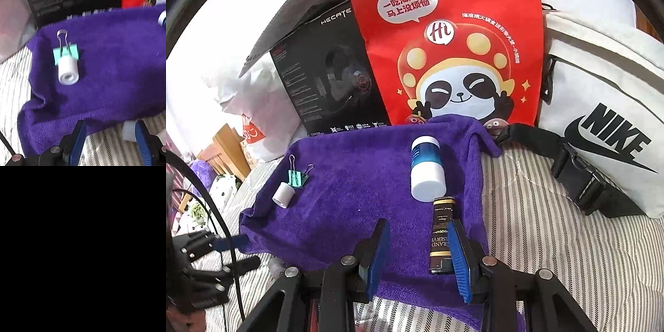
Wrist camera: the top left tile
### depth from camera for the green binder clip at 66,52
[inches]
~8.6in

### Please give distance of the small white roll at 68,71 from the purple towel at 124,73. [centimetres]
~7.9cm

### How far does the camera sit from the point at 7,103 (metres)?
~0.215m

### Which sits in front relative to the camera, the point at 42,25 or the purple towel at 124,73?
The purple towel at 124,73

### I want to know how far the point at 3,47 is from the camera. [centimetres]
~25.4cm

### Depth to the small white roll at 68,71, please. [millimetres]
~180mm

